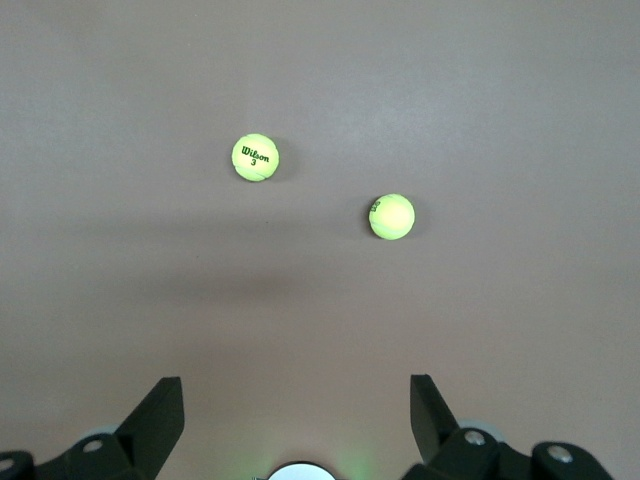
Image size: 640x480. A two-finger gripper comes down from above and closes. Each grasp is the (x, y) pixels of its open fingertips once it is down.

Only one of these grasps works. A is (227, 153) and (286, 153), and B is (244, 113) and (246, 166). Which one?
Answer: A

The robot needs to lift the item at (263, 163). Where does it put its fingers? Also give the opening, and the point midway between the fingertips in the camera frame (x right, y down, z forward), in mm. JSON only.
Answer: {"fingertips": [[255, 187], [257, 128]], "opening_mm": 87, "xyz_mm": [-98, -125, 578]}

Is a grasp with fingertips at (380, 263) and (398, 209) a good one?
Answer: No

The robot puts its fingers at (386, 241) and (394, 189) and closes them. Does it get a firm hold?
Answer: Yes

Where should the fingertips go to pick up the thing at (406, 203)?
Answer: [[371, 238], [408, 193]]

